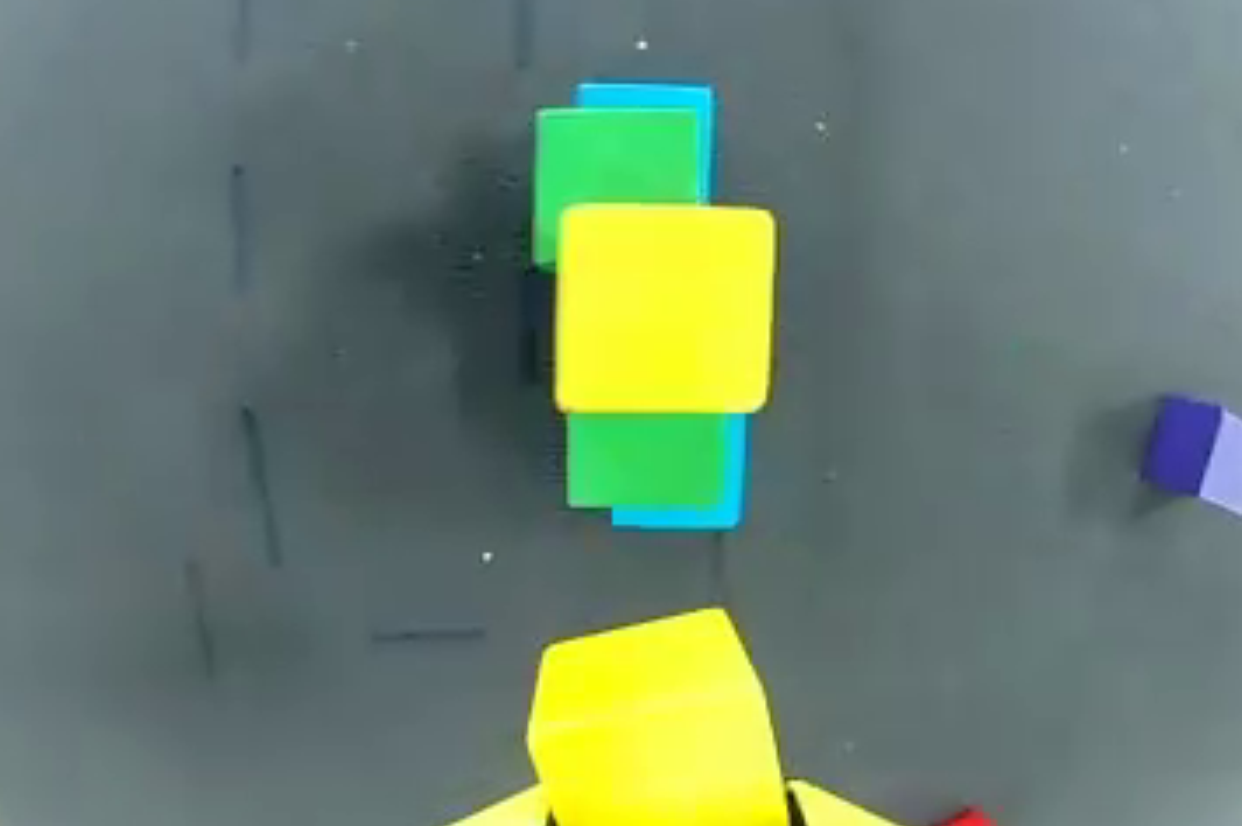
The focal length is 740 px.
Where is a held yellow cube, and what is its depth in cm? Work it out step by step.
Pixel: (659, 761)
Edge pixels: (538, 789), (773, 731)
Size in the image = sqrt((773 - 538)^2 + (789 - 731)^2) = 242 px
Real size ≈ 3.1 cm
Distance = focal length * real size / size in the image = 740 * 3.1 / 242 = 9.5 cm
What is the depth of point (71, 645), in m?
0.195
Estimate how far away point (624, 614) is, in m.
0.210
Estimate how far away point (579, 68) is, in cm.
16.8
